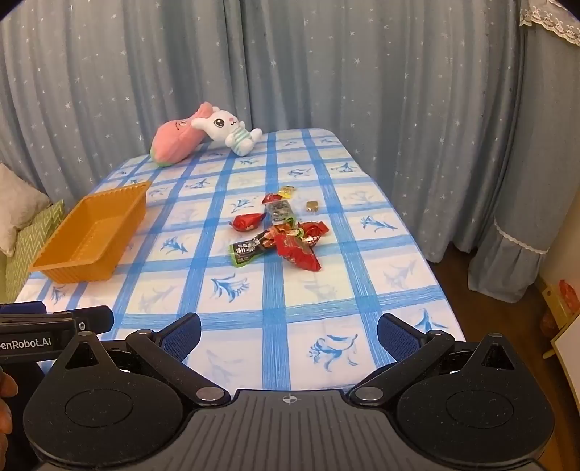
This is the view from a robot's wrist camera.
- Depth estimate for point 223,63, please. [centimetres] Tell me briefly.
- From the viewpoint of this photo, point 223,63 is 73.8 cm away.
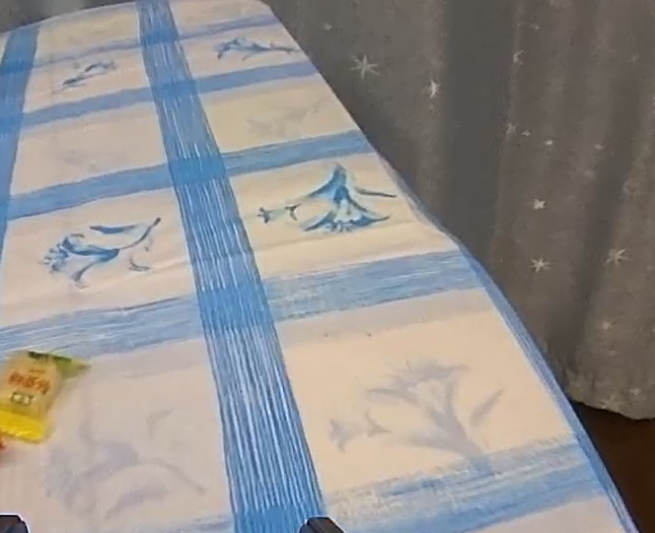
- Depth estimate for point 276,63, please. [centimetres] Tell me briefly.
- From the viewpoint of this photo, point 276,63 is 51.3 cm away.
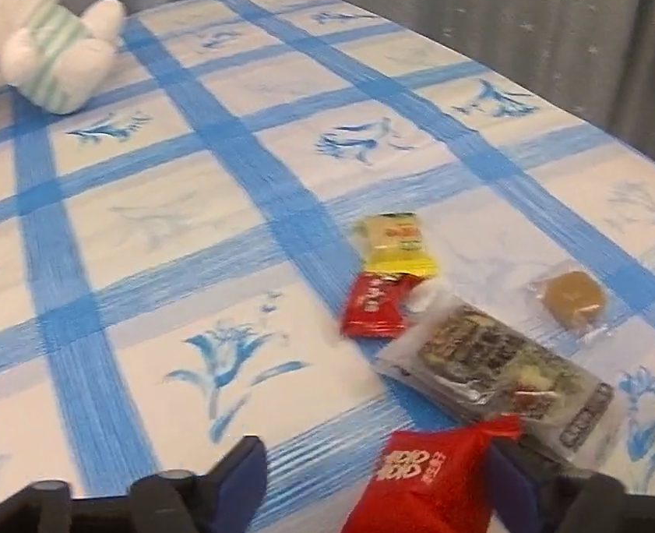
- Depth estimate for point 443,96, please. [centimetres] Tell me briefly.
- From the viewpoint of this photo, point 443,96 is 38.3 cm away.
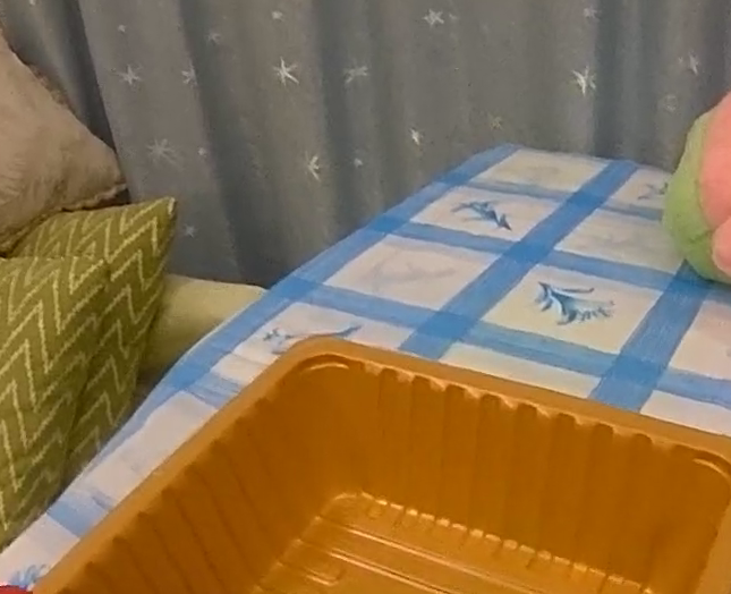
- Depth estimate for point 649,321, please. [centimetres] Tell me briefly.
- From the viewpoint of this photo, point 649,321 is 49.4 cm away.
